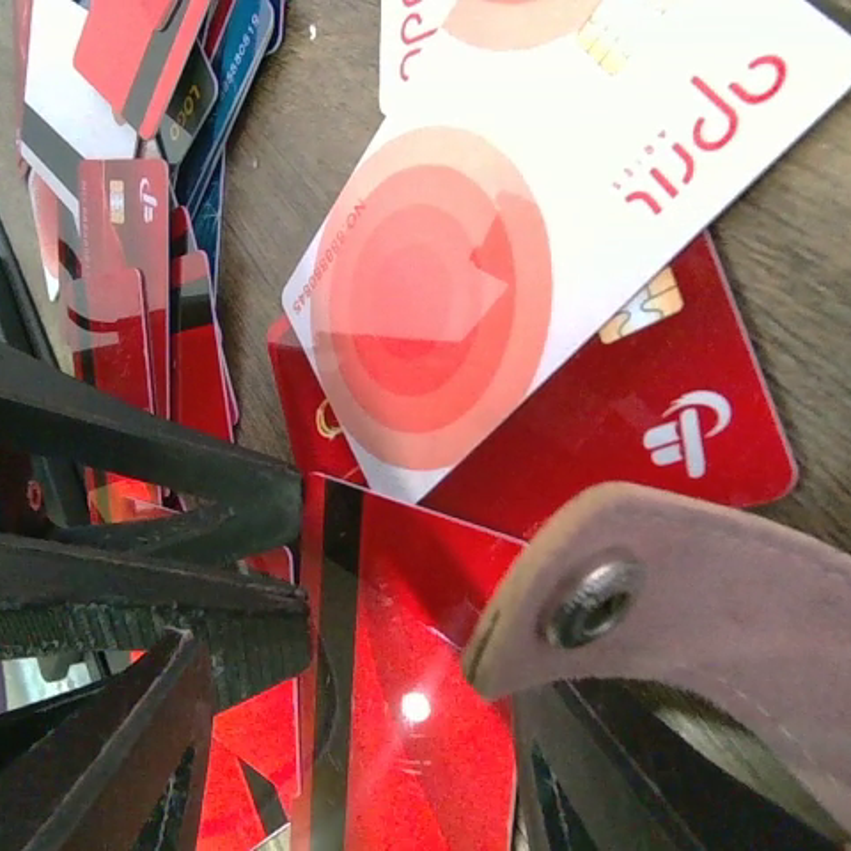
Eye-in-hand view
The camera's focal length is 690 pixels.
1. Please tell me if, in the camera image, the end effector must shift up or down to be aimed at the red credit card @ [662, 406].
In the picture, up.
2. Q: lateral offset of the red credit card @ [662, 406] from the end effector's fingertips. Measure in mm.
35mm right to line up with the red credit card @ [662, 406].
